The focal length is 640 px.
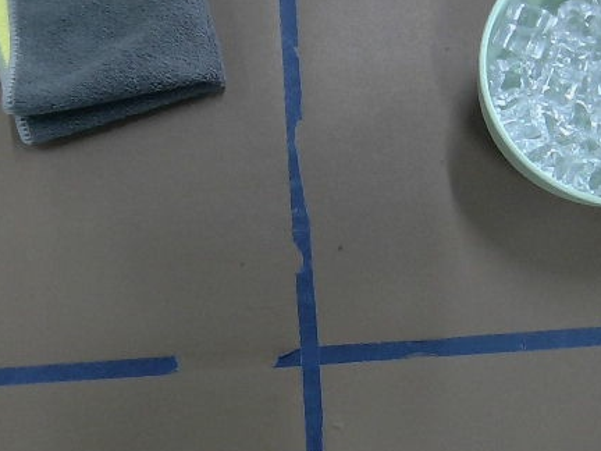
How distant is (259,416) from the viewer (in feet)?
1.121

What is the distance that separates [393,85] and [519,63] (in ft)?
0.230

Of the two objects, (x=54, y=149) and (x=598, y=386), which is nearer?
(x=598, y=386)

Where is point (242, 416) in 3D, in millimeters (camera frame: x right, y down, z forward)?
(-31, 102, 342)

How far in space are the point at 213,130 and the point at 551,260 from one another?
0.201 m

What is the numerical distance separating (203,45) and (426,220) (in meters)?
0.159

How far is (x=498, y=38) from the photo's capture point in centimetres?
33.0

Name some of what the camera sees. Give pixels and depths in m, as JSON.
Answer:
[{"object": "folded grey cloth", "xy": [103, 24], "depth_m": 0.367}]

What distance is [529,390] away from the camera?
1.116 ft

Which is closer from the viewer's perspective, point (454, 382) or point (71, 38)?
point (454, 382)

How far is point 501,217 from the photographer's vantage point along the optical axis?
14.01 inches

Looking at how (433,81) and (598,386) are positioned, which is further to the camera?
(433,81)

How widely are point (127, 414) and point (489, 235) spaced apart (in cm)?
21.9

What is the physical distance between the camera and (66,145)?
37.0 centimetres

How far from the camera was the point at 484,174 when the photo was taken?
1.182ft

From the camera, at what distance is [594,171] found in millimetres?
323

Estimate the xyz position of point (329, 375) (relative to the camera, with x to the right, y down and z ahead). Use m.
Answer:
(0.015, 0.080, 0.344)

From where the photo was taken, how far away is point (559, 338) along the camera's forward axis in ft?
1.129
